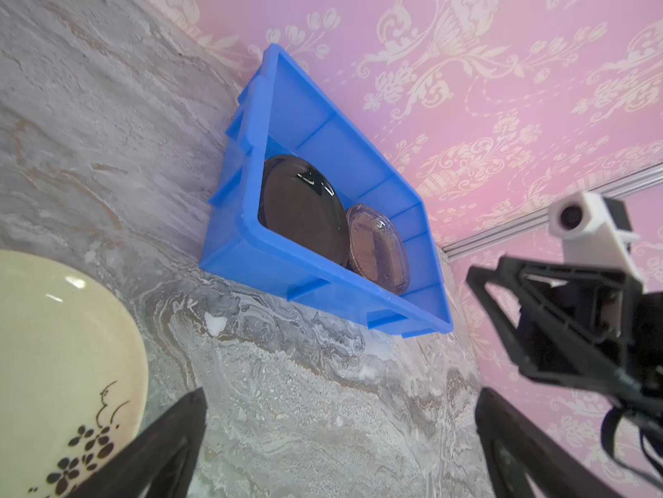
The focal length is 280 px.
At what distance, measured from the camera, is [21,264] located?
0.164m

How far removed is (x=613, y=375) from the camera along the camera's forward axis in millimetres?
149

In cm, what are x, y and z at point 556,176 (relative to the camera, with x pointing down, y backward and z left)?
(-16.5, -65.7, -54.8)

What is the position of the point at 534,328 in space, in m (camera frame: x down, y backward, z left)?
(0.055, -0.203, -0.151)

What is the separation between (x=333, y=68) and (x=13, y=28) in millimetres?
335

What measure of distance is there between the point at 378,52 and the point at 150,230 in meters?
0.378

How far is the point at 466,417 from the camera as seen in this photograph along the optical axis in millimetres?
572

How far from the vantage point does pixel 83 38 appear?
25.3cm

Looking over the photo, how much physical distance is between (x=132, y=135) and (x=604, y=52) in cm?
65.7

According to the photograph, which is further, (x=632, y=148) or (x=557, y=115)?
(x=632, y=148)

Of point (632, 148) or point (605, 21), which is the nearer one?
point (605, 21)

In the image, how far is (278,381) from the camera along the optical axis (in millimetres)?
278

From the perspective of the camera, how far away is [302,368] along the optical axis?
11.99 inches

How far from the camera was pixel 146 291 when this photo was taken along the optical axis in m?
0.221

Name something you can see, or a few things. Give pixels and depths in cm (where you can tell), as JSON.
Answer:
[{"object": "blue bin", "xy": [291, 275], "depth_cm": 26.4}, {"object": "brownish clear plate", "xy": [376, 246]}, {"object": "cream plate", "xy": [32, 345], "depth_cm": 16.5}]

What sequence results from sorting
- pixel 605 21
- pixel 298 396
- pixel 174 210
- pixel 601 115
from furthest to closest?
pixel 601 115
pixel 605 21
pixel 298 396
pixel 174 210

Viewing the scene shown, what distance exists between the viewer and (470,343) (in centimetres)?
75.3

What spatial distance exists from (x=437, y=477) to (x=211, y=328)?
0.408m
